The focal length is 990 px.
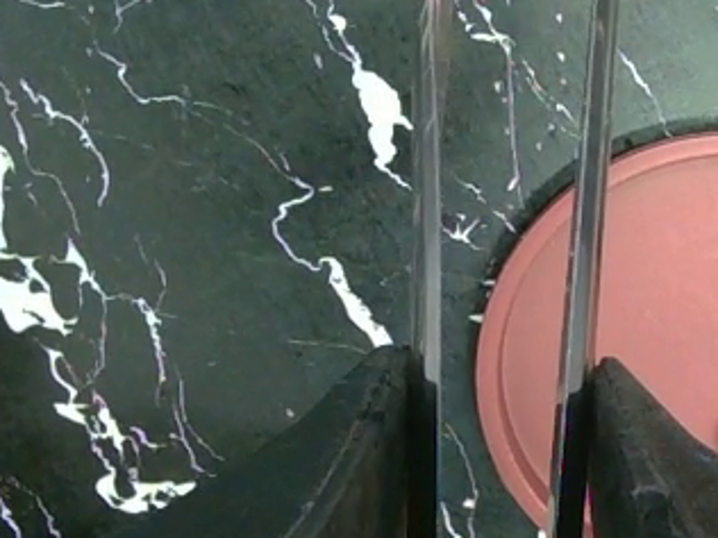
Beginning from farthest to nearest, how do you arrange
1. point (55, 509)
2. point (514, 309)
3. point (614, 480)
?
1. point (55, 509)
2. point (514, 309)
3. point (614, 480)

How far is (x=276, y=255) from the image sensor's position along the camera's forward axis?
0.299 metres

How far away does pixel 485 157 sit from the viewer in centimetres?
28.1

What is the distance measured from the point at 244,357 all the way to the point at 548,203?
105mm

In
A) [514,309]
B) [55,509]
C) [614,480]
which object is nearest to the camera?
[614,480]

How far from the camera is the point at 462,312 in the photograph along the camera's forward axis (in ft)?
0.971

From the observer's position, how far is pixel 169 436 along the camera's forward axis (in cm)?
32.2

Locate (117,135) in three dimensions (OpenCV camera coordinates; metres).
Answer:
(-0.068, -0.039, 0.294)

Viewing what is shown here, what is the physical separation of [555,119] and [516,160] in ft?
0.053

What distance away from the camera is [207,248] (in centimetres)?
30.1

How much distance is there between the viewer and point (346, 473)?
9.6 cm

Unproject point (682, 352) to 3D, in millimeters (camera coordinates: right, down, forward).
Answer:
(98, 26, 287)

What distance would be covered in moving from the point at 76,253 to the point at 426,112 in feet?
0.371

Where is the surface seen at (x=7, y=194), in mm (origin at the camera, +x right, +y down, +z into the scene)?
(-100, -22, 304)

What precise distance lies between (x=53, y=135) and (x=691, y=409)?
206mm

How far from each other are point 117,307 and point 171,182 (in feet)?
0.143

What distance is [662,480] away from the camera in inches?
3.53

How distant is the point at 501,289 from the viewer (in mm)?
282

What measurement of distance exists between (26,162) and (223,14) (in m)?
0.073

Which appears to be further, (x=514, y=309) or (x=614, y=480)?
(x=514, y=309)

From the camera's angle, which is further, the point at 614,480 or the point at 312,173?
the point at 312,173

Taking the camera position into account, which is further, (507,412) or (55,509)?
(55,509)

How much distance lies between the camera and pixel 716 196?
0.271 m
